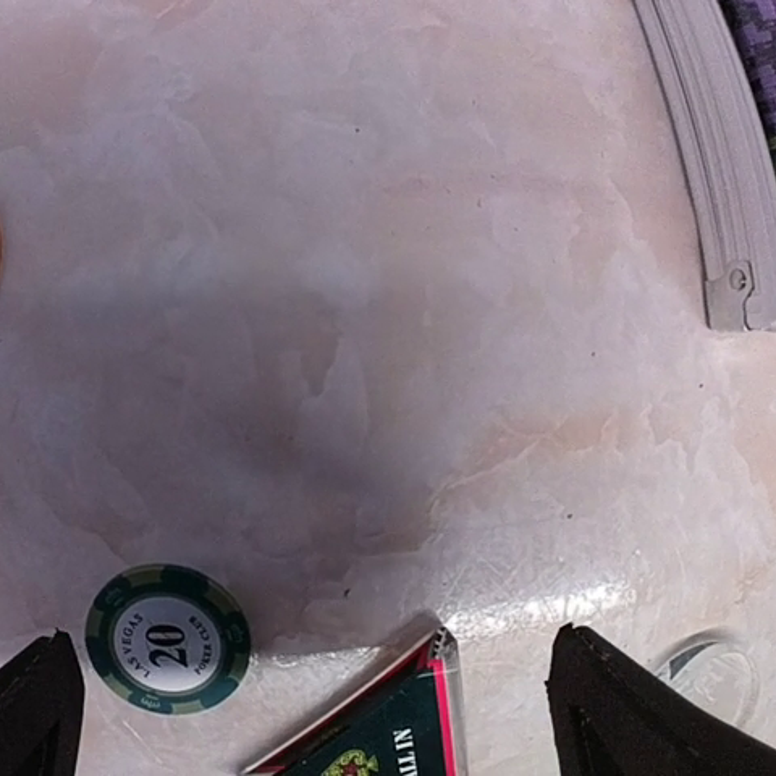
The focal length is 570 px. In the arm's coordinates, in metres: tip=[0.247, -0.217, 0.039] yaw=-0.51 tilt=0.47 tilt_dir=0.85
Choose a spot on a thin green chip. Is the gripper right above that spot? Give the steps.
Thin green chip: at (165, 631)
Where the gripper would land: (296, 605)
Error right in the image ≈ -0.031 m
Error up in the image ≈ -0.005 m
Image right, in the arm's axes = (cos(yaw), sin(yaw)) = (cos(-0.51), sin(-0.51)) = (0.873, -0.488)
Image up, in the arm's axes = (-sin(yaw), cos(yaw)) = (0.488, 0.873)
Move = error right × image right + error up × image up = -0.031 × (0.873, -0.488) + (-0.005) × (0.488, 0.873) = (-0.030, 0.011) m
New position = tip + move = (0.247, -0.217) + (-0.030, 0.011) = (0.217, -0.206) m
Distance to move = √((-0.030)² + 0.011²) = 0.032 m
Lined up (within 0.02 m)? 0.032 ≥ 0.02, so no
